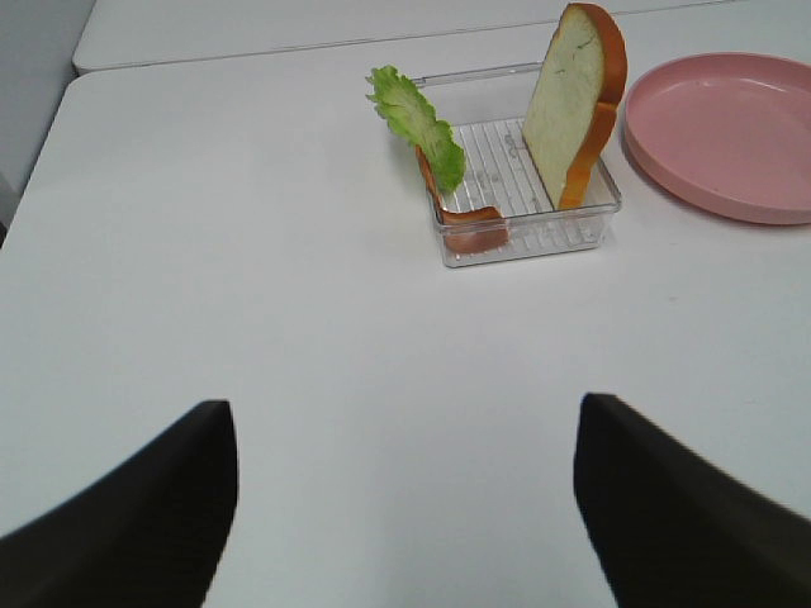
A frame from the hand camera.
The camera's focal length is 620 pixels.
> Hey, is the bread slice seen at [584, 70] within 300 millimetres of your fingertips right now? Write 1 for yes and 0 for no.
0
